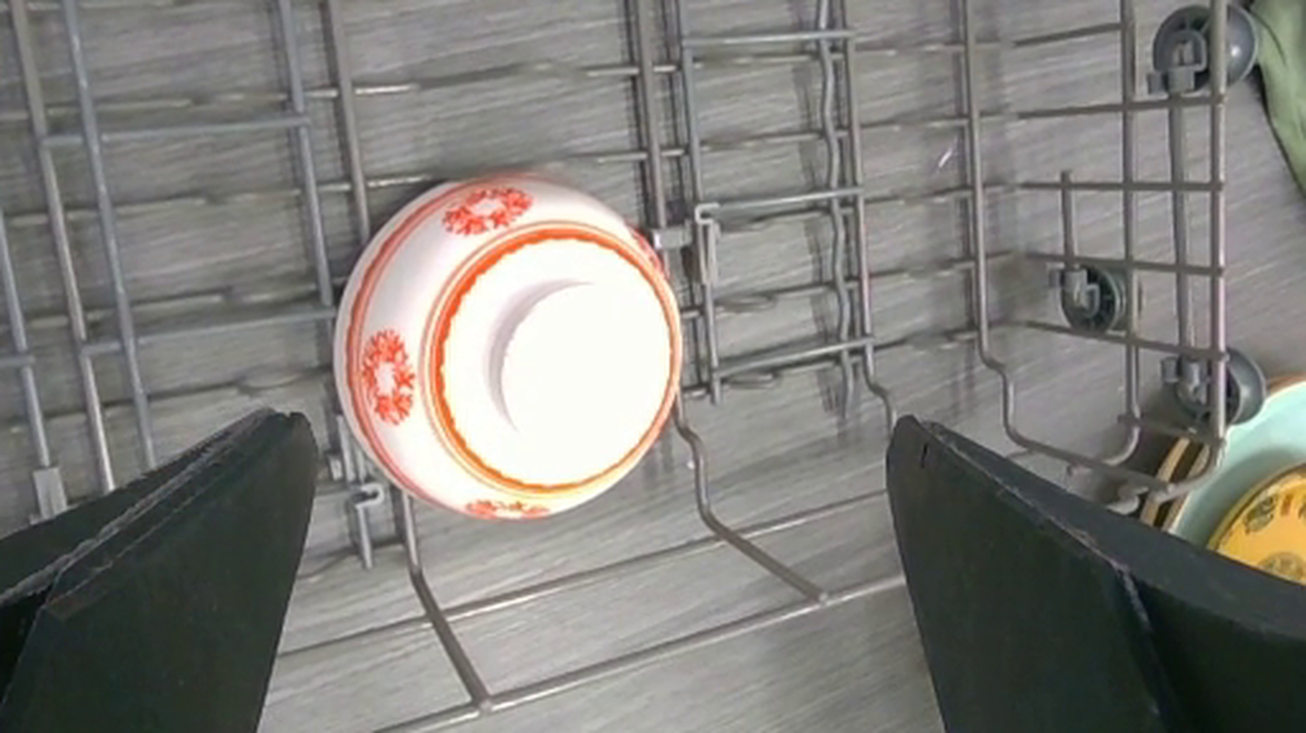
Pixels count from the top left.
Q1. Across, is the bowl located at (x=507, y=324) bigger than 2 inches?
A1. Yep.

